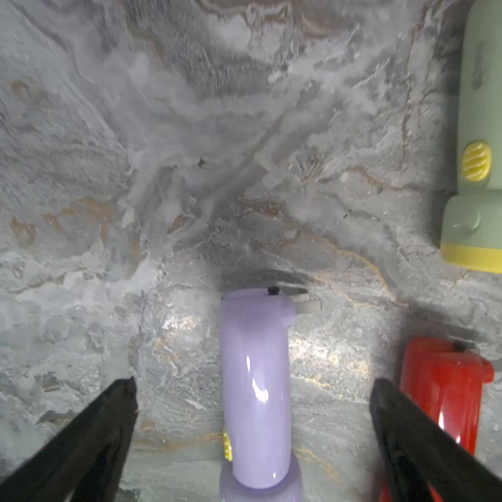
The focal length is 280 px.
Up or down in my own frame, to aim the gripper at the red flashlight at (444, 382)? In the gripper's own frame, the vertical direction toward the red flashlight at (444, 382) is down.
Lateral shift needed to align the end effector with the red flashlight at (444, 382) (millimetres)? 98 millimetres to the right, approximately.
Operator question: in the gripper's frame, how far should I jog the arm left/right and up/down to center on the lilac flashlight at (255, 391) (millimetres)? You'd move 1 millimetre to the right and 36 millimetres down.
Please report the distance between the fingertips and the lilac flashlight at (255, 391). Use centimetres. About 4.5 centimetres from the lilac flashlight at (255, 391).
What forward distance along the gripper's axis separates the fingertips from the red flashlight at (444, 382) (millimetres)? 34 millimetres from the fingertips.
